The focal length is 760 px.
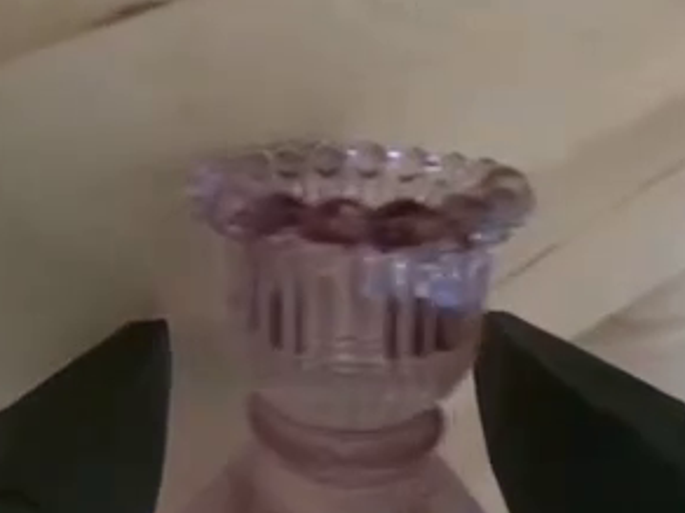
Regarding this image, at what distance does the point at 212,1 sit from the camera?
91mm

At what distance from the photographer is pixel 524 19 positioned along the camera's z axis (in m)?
0.122

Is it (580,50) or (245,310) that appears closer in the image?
(245,310)

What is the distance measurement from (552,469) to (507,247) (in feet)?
0.199

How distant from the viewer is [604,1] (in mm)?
131

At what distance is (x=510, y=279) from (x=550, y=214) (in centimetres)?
1.4

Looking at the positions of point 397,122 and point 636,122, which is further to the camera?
point 636,122

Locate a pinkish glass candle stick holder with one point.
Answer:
(357, 291)

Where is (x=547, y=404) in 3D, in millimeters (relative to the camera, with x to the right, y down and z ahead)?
(23, 16, 90)

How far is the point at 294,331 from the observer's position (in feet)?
0.291

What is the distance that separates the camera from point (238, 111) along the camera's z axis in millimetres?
99

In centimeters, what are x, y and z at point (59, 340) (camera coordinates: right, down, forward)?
(-3.8, 1.1, 9.9)

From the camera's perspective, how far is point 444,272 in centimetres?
8.8

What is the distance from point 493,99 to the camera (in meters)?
0.126

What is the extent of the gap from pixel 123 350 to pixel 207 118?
0.032 meters

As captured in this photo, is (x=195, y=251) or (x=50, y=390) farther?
(x=195, y=251)

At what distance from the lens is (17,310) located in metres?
0.093
